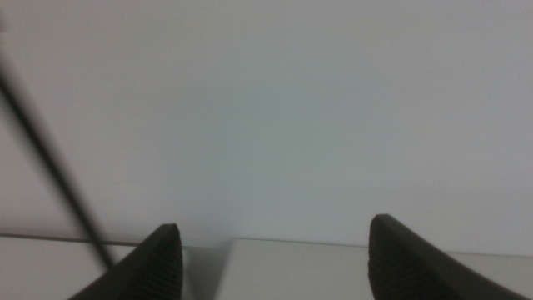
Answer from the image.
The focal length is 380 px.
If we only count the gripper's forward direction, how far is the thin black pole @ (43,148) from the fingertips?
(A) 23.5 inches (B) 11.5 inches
(B)
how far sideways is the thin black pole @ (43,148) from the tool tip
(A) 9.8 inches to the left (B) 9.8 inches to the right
(A)
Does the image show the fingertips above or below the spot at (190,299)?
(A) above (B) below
(A)
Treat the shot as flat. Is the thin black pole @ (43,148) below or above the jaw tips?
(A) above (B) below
(A)
